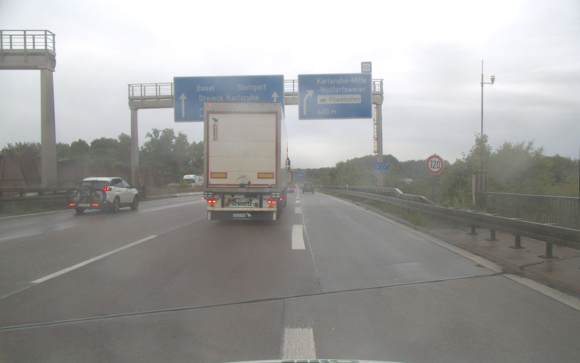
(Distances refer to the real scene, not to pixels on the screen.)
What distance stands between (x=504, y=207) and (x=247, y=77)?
29.3 metres

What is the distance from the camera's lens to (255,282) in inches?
288

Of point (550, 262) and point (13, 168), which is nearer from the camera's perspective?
point (550, 262)

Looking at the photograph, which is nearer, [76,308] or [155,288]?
[76,308]

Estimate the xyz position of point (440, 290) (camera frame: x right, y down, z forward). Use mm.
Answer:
(2014, 1478, 6740)

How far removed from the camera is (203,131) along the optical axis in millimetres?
15364

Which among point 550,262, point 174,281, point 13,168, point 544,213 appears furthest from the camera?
point 13,168

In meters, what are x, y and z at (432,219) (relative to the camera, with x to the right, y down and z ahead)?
(4.82, 1.36, 17.01)

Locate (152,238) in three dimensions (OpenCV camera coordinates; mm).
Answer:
(-3687, 1470, 12603)

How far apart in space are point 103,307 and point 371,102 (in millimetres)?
35754

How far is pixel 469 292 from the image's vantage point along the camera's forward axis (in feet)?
22.0

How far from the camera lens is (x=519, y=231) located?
31.7ft

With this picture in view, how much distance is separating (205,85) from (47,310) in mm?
35467

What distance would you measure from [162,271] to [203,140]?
7.76m

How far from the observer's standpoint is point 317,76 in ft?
130

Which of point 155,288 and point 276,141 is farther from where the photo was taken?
point 276,141

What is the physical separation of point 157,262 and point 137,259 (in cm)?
70

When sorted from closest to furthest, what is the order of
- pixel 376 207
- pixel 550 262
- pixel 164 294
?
pixel 164 294 → pixel 550 262 → pixel 376 207

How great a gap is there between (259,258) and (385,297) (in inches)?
143

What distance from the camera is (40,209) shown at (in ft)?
74.3

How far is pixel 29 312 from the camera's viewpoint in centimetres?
540

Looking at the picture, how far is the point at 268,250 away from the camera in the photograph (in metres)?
10.4

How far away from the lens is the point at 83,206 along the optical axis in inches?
764
